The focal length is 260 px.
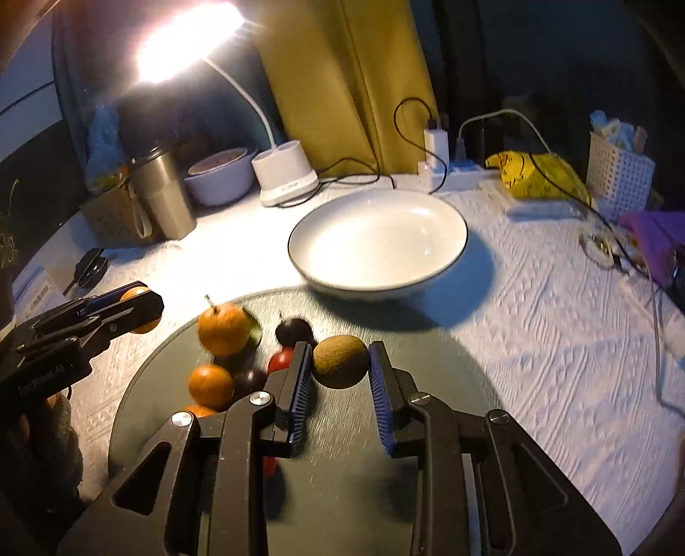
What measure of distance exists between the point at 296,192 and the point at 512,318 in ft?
1.139

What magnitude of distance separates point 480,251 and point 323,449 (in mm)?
228

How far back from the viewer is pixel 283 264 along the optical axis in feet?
0.933

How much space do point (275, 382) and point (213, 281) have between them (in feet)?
0.755

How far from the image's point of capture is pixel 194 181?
375mm

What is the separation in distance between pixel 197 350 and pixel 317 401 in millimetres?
126

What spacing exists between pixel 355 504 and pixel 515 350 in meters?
0.149

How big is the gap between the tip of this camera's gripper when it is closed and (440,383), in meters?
0.076

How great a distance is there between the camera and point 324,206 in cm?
30.9

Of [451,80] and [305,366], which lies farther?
[451,80]

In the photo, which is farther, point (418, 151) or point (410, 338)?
point (418, 151)

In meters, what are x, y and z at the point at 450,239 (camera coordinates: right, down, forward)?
(0.107, -0.040, 0.238)

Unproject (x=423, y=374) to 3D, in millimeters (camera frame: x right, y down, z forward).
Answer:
(56, 63, 162)

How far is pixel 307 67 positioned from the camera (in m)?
0.302

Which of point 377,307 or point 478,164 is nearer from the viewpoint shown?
point 377,307

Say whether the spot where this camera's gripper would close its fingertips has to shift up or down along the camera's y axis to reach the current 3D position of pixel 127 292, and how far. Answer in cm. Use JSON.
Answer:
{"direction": "up", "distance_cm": 2.8}

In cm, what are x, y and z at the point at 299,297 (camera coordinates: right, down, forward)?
(-3.6, 1.5, 23.9)

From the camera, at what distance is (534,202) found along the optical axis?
25.6cm

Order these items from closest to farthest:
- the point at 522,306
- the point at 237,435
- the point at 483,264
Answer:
the point at 237,435 → the point at 522,306 → the point at 483,264

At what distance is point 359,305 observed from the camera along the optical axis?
0.219m

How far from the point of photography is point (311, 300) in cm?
23.4

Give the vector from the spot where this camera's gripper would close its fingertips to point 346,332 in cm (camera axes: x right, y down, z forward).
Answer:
(0.5, 0.4, 7.1)

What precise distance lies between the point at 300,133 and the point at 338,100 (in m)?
0.100

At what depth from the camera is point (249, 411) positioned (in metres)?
0.074

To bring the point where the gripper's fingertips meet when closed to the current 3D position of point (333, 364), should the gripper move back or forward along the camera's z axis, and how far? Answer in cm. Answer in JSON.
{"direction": "back", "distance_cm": 1.9}

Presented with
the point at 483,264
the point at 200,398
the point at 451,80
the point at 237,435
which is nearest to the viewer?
the point at 237,435

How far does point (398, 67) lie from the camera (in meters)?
0.279
